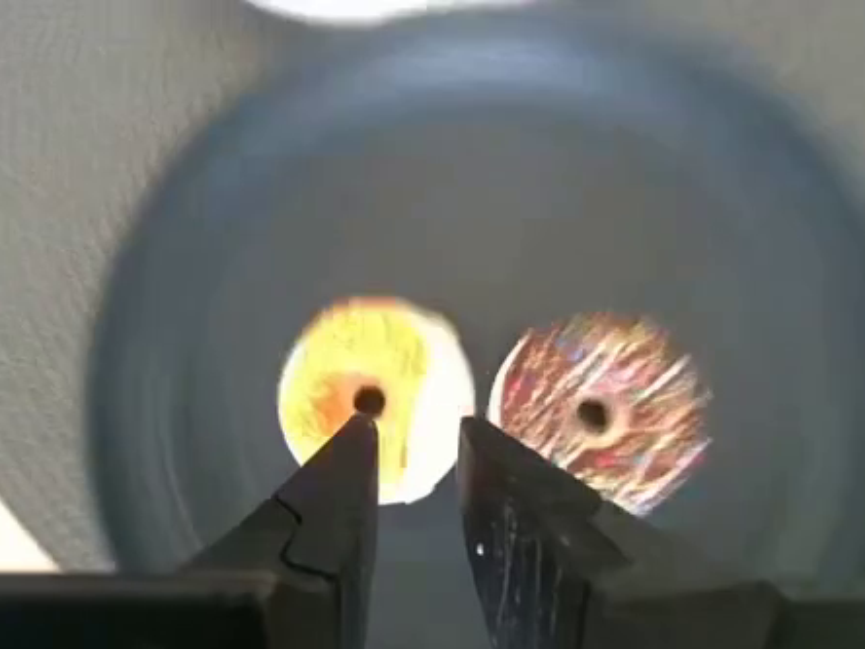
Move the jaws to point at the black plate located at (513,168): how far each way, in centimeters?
2.9 cm right, 4.2 cm up
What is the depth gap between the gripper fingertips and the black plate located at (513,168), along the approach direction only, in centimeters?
around 7.9 cm
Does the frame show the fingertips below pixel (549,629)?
no
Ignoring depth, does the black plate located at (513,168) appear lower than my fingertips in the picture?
no
